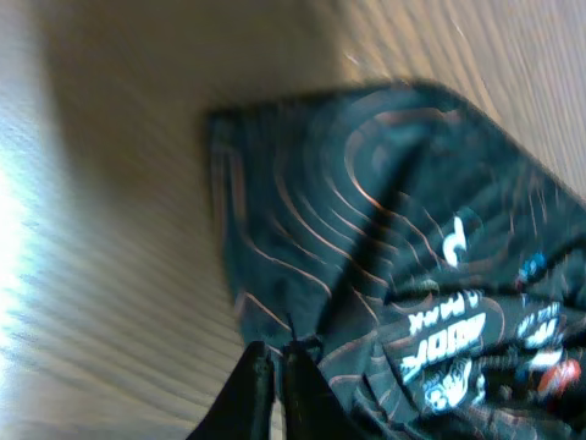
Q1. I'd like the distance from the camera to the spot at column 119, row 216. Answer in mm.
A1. Depth: 154 mm.

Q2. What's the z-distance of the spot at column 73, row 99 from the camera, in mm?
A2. It's about 133 mm away.

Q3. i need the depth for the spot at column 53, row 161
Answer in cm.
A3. Looks like 13.5 cm.

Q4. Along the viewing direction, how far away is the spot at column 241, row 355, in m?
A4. Close to 0.209 m.

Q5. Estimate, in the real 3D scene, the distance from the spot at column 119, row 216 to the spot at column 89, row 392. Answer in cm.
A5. Around 8.3 cm, point to point.

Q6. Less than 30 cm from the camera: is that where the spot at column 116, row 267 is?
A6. Yes

